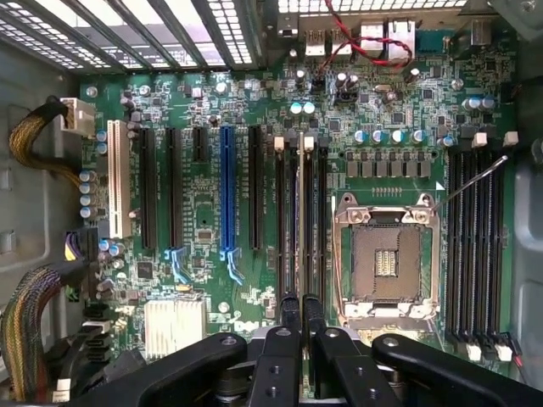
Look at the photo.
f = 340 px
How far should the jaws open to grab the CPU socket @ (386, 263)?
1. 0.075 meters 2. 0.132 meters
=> 1
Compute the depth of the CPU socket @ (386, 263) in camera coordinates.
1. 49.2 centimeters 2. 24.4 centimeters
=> 2
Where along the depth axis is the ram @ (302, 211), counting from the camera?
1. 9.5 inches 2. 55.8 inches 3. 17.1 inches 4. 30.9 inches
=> 1
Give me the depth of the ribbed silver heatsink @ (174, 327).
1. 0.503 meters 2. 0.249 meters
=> 2
